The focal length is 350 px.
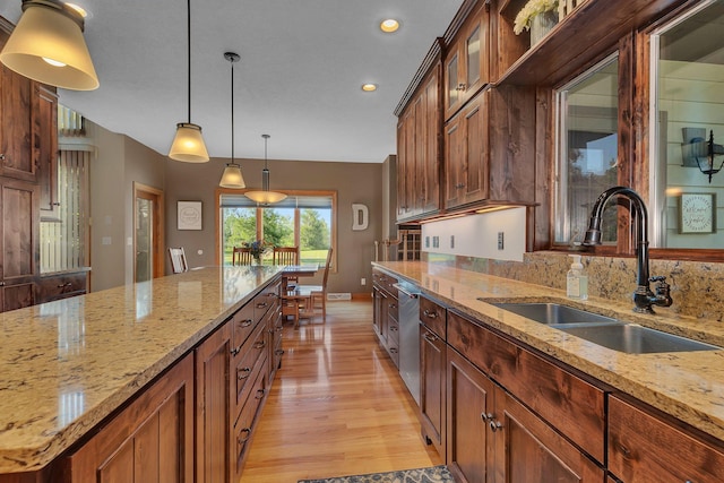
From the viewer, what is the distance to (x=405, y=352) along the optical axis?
246 centimetres

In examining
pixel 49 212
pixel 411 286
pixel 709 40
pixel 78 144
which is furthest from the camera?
pixel 78 144

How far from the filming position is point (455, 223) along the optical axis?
10.5 feet

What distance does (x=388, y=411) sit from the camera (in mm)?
2361

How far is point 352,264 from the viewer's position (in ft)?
22.7

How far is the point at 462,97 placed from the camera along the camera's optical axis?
2361mm

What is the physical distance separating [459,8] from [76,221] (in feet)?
18.1

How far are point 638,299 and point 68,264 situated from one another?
575 cm

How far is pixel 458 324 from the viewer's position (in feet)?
4.95

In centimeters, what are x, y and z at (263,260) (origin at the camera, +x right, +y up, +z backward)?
(-177, -34, -618)

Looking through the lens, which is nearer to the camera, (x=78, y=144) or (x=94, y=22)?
(x=94, y=22)

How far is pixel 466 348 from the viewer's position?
1422mm

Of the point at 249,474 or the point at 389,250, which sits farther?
the point at 389,250

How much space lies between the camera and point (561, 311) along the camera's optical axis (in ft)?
5.08

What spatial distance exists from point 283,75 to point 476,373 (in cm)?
305

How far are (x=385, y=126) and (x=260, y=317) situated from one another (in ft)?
11.2

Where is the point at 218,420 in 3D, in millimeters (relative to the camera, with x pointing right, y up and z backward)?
(-515, -643, -1242)

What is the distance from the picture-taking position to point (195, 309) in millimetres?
1301

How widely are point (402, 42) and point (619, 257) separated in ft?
7.23

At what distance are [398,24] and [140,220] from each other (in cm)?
542

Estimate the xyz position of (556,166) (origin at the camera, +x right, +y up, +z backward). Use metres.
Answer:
(1.16, 0.45, -2.06)

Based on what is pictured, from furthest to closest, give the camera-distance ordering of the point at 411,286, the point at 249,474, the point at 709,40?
the point at 411,286, the point at 249,474, the point at 709,40

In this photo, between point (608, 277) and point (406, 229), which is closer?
point (608, 277)
